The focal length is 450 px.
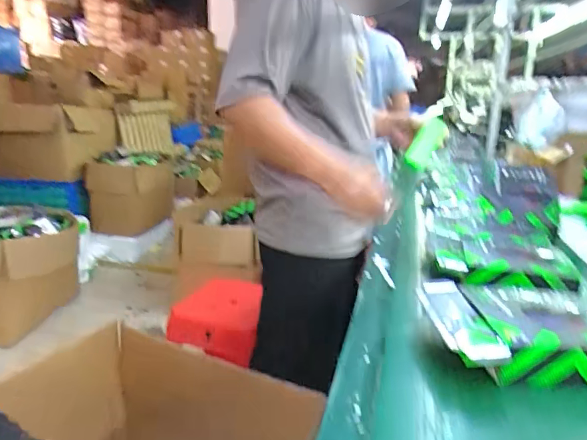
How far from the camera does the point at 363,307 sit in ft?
2.38

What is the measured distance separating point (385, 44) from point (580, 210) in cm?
98.0

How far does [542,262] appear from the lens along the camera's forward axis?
82.4 cm

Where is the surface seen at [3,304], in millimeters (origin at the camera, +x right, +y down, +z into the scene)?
(-1215, 352, 1892)

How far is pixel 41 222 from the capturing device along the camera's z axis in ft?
6.36

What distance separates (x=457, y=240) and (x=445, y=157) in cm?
106.0

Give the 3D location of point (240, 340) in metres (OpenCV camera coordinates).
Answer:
(-0.140, 0.317, 1.189)

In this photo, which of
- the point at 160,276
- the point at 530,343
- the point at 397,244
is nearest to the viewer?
the point at 530,343

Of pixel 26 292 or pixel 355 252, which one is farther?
pixel 26 292

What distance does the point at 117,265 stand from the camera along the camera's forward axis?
266.7 centimetres

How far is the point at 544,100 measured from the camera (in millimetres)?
2046

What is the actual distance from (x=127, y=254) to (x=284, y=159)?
202.5 centimetres

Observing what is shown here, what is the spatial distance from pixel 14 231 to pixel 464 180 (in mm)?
1756

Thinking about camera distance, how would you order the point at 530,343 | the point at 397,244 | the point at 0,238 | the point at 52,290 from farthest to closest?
the point at 52,290 > the point at 0,238 > the point at 397,244 > the point at 530,343

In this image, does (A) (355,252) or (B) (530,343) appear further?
(A) (355,252)

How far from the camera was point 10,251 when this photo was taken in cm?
184.3

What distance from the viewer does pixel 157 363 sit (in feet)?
3.20

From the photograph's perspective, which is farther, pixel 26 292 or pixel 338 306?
pixel 26 292

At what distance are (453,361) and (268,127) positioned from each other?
509 millimetres

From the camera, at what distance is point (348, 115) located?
1.02m

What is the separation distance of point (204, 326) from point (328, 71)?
29.04 inches

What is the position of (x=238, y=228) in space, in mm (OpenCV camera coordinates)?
(-242, 40, 2005)

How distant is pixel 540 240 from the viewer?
927 millimetres
